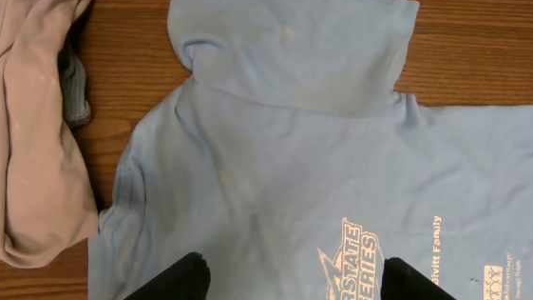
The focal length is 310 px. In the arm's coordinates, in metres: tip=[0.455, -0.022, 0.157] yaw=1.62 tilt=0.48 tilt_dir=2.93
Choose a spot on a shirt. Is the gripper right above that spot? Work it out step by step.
Shirt: at (304, 169)
Where the gripper would land: (268, 202)
Gap right in the image ≈ 0.030 m
Gap up in the image ≈ 0.028 m
Image right, in the arm's axes = (cos(yaw), sin(yaw)) = (cos(1.62), sin(1.62)) = (-0.049, 0.999)
Image up, in the arm's axes = (-sin(yaw), cos(yaw)) = (-0.999, -0.049)
Move = gap right × image right + gap up × image up = 0.030 × (-0.049, 0.999) + 0.028 × (-0.999, -0.049) = (-0.029, 0.029) m
Goal = tip + move = (0.455, -0.022) + (-0.029, 0.029) = (0.426, 0.007) m
Distance to move = √((-0.029)² + 0.029²) = 0.041 m
Lined up (within 0.02 m)? 0.041 ≥ 0.02, so no
